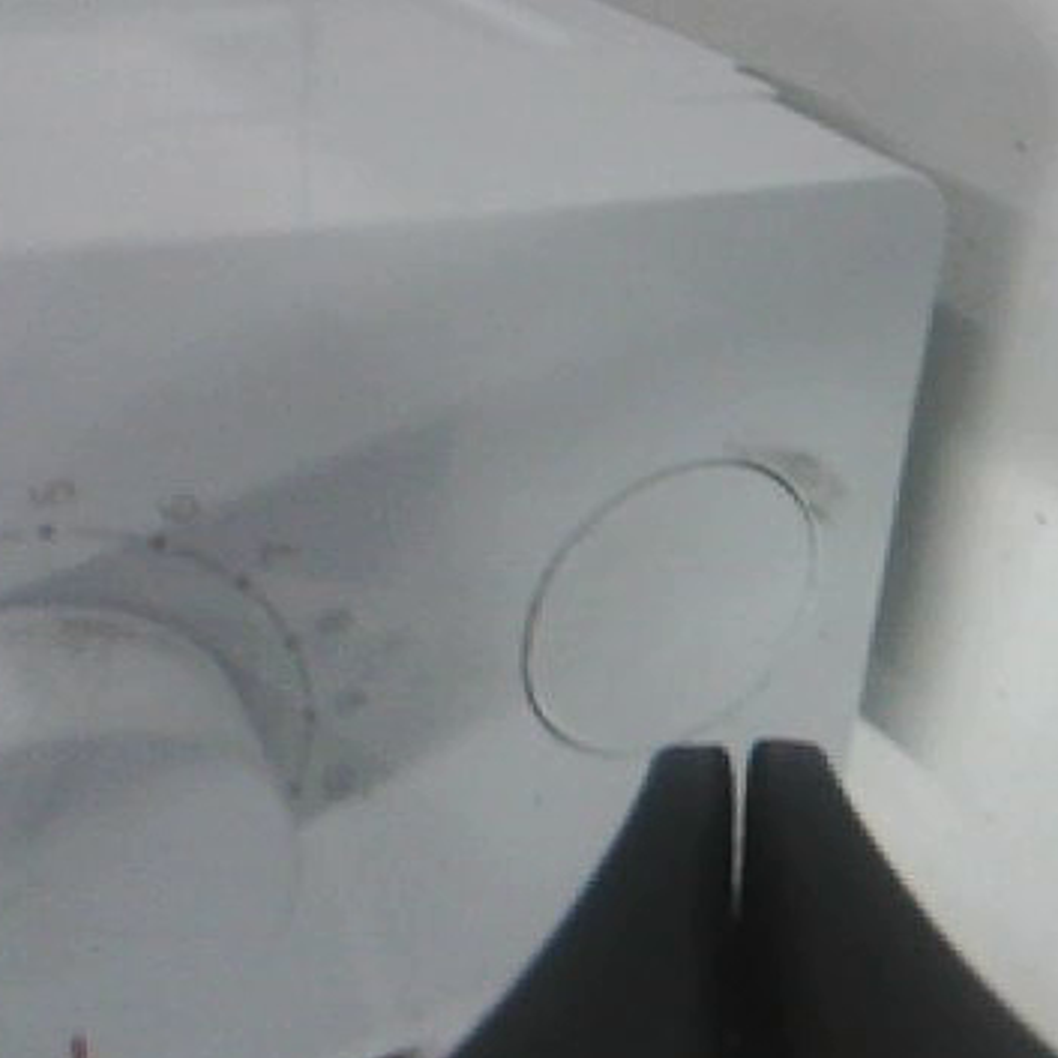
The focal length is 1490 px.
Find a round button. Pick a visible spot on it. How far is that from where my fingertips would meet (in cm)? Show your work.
Where the fingertips would meet: pixel (726, 854), depth ≈ 12.0 cm
Round button: pixel (669, 603), depth ≈ 15.5 cm
Ahead = object depth - fingertip depth = 15.5 - 12.0 = 3.5 cm
Right of the fingertips ≈ -0.6 cm
Down from the fingertips ≈ -1.7 cm
Distance = √(ahead² + right² + down²) = √(3.5² + (-0.6)² + (-1.7)²) = 3.9 cm
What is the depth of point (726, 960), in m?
0.098
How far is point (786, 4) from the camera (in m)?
0.200
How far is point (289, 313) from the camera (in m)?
0.119
